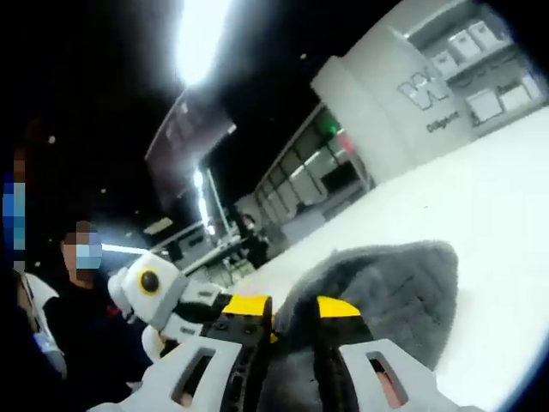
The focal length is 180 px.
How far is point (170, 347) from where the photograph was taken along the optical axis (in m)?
0.124

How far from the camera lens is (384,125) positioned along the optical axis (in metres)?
1.950

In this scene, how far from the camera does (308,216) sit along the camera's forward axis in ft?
7.209

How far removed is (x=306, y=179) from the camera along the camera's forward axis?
4.418 metres

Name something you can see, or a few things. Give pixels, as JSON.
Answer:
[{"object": "towel", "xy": [386, 287]}]

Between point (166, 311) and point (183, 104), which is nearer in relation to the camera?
point (166, 311)

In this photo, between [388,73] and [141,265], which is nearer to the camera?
[141,265]

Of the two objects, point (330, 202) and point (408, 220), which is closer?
point (408, 220)

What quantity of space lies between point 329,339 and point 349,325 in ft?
0.047

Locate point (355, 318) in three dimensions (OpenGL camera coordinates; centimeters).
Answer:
(3.6, -5.4, -7.6)

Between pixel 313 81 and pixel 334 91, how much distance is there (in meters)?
0.435

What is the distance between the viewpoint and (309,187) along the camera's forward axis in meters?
4.482

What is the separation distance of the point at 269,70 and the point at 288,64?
0.293 meters

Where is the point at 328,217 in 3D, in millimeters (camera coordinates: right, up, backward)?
(503, -57, -2116)

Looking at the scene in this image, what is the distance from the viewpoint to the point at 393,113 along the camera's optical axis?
1823 millimetres

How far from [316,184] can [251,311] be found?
14.088 feet

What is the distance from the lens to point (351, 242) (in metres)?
0.371

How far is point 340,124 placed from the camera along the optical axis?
7.882ft
